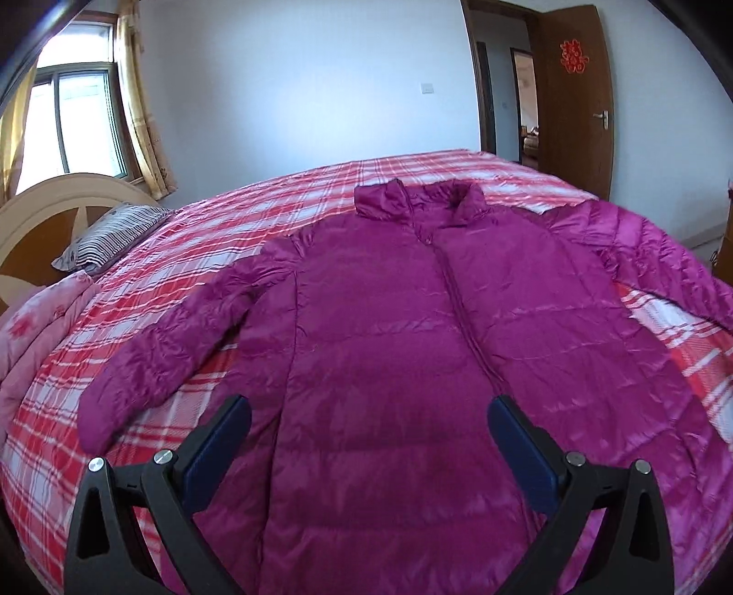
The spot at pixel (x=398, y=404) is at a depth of 170 mm.
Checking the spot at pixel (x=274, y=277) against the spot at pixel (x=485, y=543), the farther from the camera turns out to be the spot at pixel (x=274, y=277).
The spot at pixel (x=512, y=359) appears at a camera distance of 180 mm.
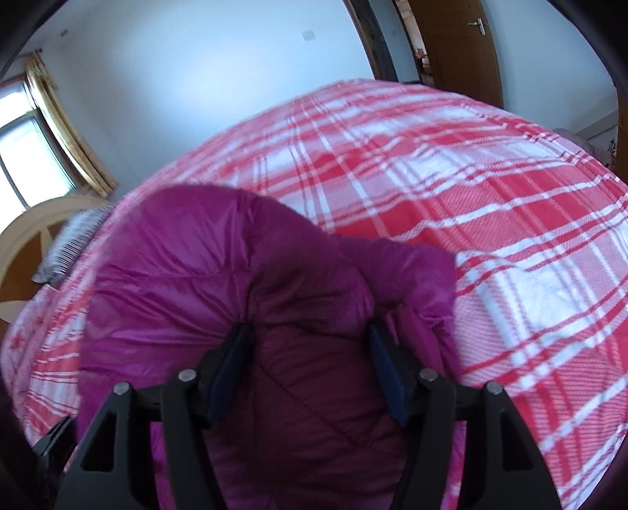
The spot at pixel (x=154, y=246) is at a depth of 134 mm.
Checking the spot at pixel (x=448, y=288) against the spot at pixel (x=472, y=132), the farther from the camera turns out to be the spot at pixel (x=472, y=132).
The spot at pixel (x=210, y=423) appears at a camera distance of 61 mm.
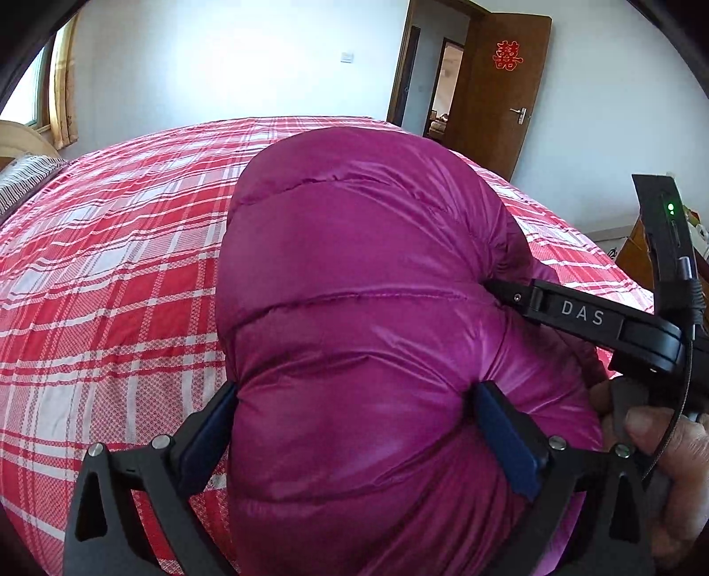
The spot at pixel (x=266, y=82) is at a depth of 1403 mm.
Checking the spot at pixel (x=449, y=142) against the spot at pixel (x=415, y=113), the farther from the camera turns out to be the spot at pixel (x=415, y=113).
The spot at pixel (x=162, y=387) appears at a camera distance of 114 mm.
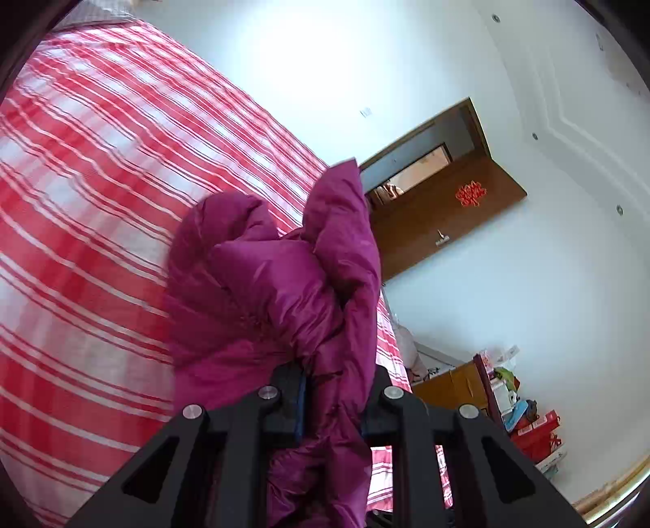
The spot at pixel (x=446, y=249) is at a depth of 2265 mm.
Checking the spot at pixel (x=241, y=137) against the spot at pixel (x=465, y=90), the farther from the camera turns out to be the spot at pixel (x=465, y=90).
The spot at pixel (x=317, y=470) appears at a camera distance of 80 mm.
